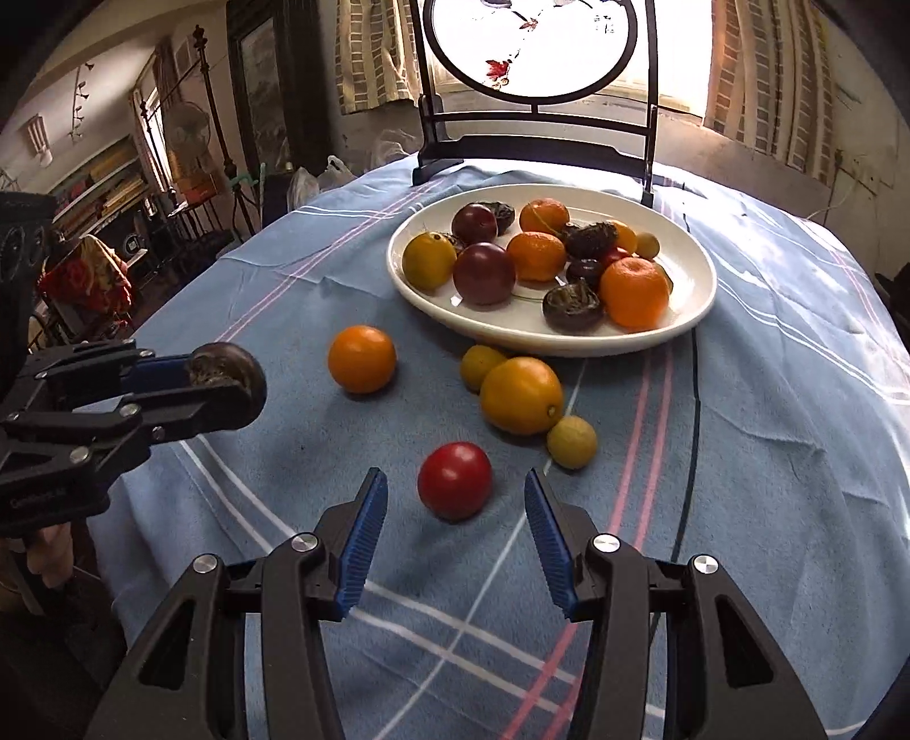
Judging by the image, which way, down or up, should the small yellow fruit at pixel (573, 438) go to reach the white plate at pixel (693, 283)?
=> up
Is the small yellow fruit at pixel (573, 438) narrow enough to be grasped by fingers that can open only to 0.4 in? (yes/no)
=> no
